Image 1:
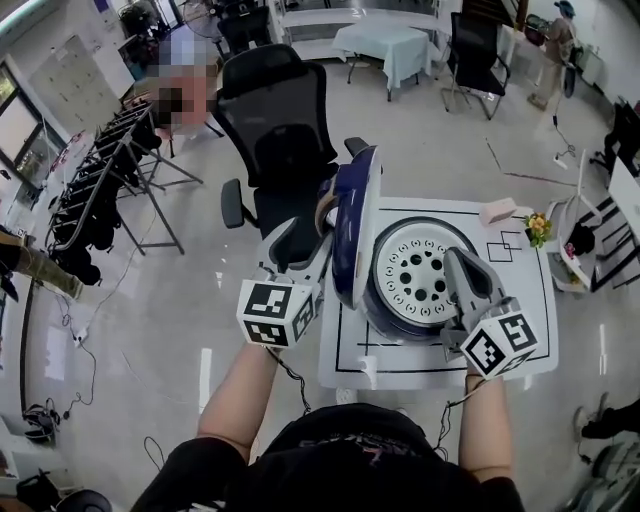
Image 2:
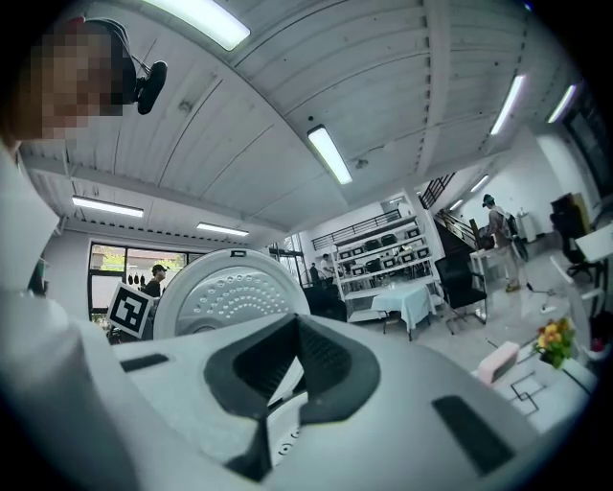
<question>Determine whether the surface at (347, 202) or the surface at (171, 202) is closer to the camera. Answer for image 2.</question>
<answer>The surface at (171, 202) is in front.</answer>
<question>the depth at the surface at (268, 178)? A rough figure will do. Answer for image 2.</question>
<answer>The surface at (268, 178) sits about 7 ft away.</answer>
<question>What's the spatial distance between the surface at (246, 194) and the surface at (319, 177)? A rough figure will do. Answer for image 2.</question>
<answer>Around 4 ft.</answer>
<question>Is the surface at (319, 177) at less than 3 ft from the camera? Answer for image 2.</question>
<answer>No</answer>
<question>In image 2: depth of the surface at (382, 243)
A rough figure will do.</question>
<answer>Maybe 9 ft.</answer>
